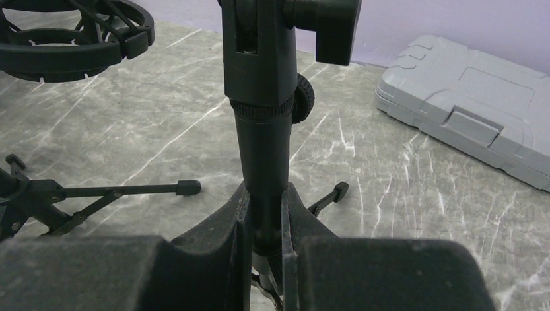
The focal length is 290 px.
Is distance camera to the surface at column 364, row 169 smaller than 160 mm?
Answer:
No.
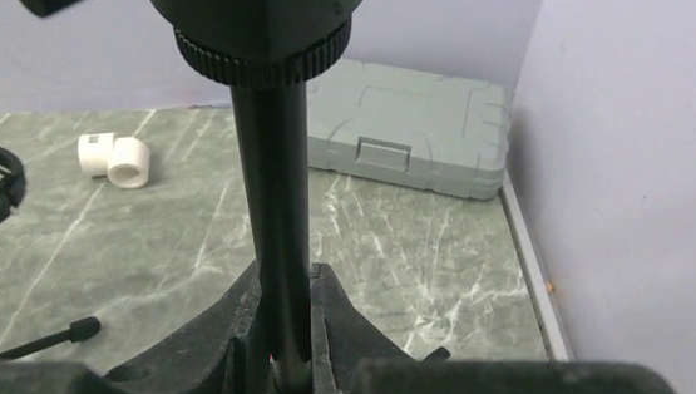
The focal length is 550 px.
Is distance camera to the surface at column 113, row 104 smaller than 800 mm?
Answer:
Yes.
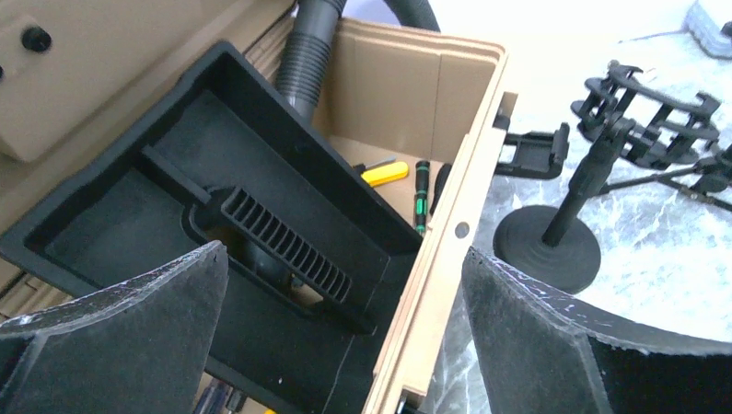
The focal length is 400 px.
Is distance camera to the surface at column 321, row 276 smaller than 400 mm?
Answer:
Yes.
